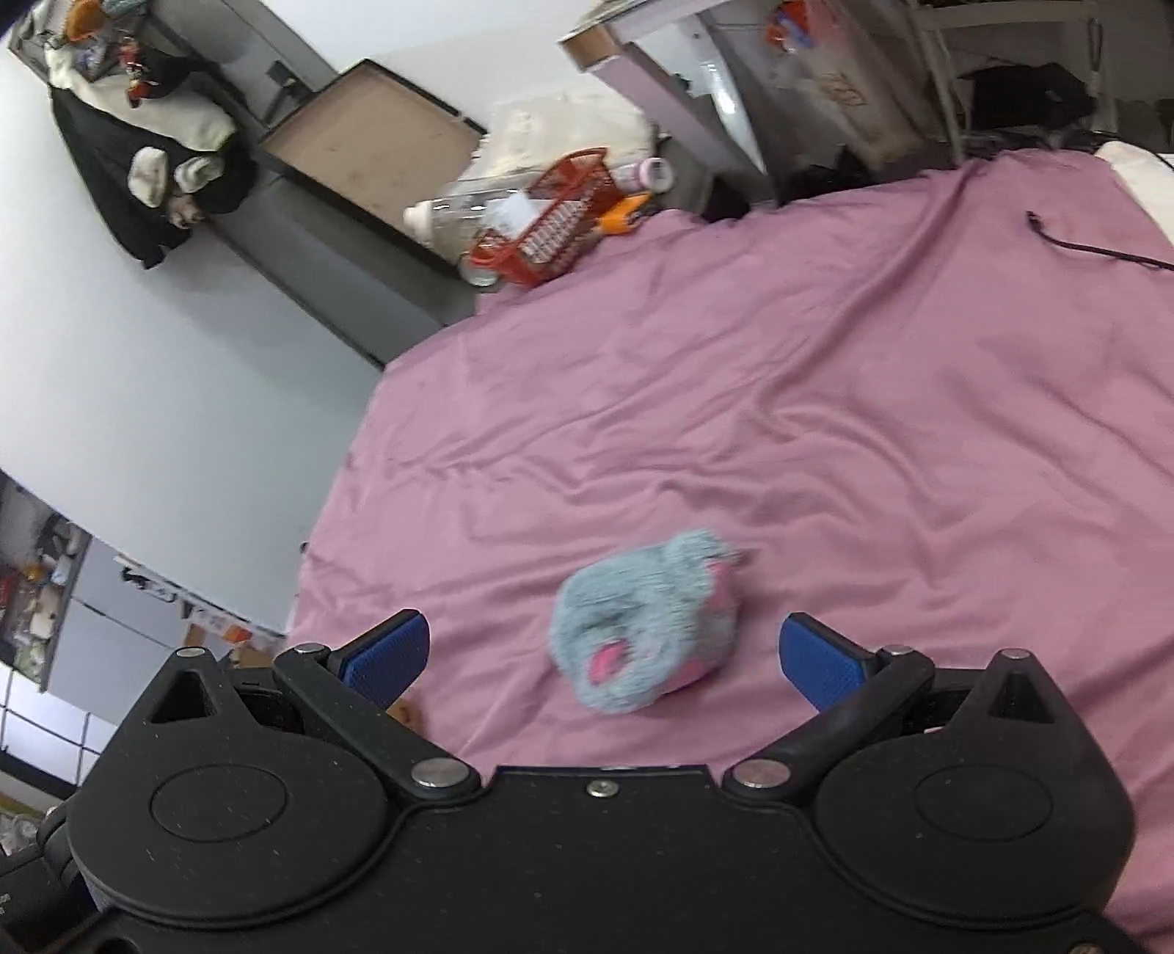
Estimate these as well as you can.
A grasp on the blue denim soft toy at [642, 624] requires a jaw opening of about 9.4 cm.
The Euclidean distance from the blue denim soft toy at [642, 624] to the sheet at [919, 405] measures 19.5 cm.
